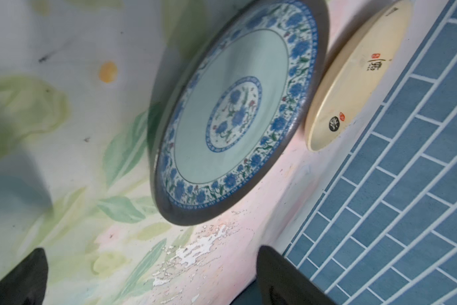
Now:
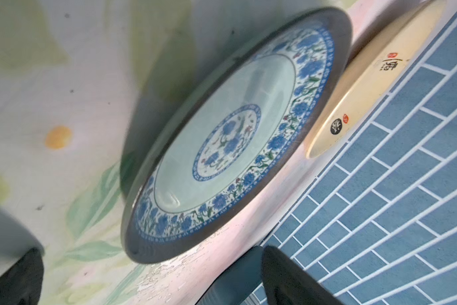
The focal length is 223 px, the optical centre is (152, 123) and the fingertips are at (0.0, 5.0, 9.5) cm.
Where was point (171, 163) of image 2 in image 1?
[187, 121]
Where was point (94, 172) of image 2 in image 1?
[129, 115]
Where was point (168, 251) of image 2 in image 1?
[187, 216]
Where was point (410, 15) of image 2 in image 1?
[381, 12]
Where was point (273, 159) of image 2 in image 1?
[277, 140]
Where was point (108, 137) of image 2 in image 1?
[141, 82]
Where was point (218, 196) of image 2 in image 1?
[229, 175]
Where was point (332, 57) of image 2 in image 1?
[316, 37]
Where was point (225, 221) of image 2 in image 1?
[235, 200]
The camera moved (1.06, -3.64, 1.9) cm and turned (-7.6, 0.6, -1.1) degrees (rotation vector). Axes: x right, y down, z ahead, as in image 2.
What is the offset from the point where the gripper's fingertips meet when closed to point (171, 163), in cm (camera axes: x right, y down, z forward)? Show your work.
Same point in image 1: (187, 121)
Lens distortion: small
Without the rotation = (187, 121) rotated by (7.6, -0.6, 1.1) degrees = (185, 92)
Shift in y = 92 - 163 = -71 px
Pixels from centre = 92 - 123 = -31 px
Depth = (focal length * move down - pixels from centre * move ahead) / shift = (223 * (-3.64) - (-31) * 1.9) / (-71) = (-811.72 - (-58.9)) / (-71) = -752.82 / (-71) = 10.6 cm
Right of the camera = (x - centre x) * depth / focal length = (171 - 152) * 10.6 / 223 = 0.9 cm
Down from the camera = (y - centre y) * depth / focal length = (163 - 123) * 10.6 / 223 = 1.9 cm
Offset = (right, down, depth) - fingertips = (0.9, 1.9, 10.6) - (0.0, 5.0, 9.5) = (0.9, -3.1, 1.1) cm
Between the fingers? no
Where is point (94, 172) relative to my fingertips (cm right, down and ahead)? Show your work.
Same point in image 1: (129, 115)
Lens distortion: small
Without the rotation = (129, 115) rotated by (7.6, -0.6, 1.1) degrees = (127, 85)
Shift in y = 85 - 172 = -87 px
Pixels from centre = 85 - 123 = -38 px
Depth = (focal length * move down - pixels from centre * move ahead) / shift = (223 * (-3.64) - (-38) * 1.9) / (-87) = (-811.72 - (-72.2)) / (-87) = -739.52 / (-87) = 8.5 cm
Right of the camera: about -2.2 cm
Down from the camera: about 1.7 cm
Offset = (right, down, depth) - fingertips = (-2.2, 1.7, 8.5) - (0.0, 5.0, 9.5) = (-2.2, -3.3, -1.0) cm
Between the fingers? no
